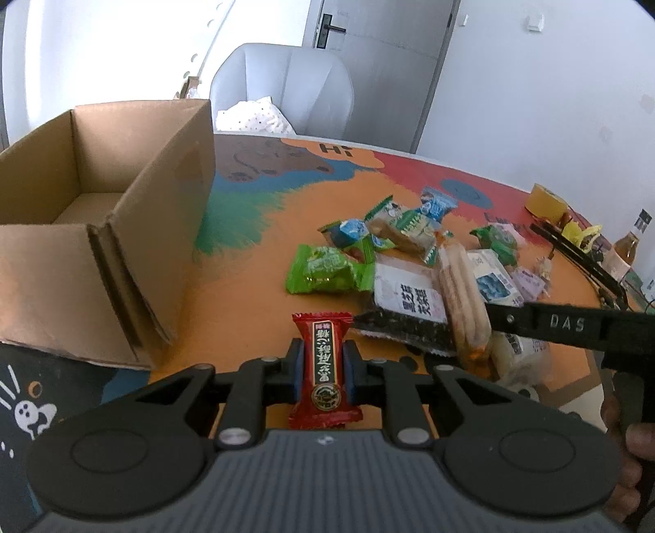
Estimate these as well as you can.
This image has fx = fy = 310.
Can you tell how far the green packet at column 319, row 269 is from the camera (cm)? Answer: 21.2 cm
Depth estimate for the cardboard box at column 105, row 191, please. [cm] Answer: 25.4 cm
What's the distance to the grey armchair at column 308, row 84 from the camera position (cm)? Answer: 88.8 cm
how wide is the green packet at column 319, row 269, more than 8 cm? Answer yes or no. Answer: no
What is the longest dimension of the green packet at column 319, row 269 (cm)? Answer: 6.1 cm
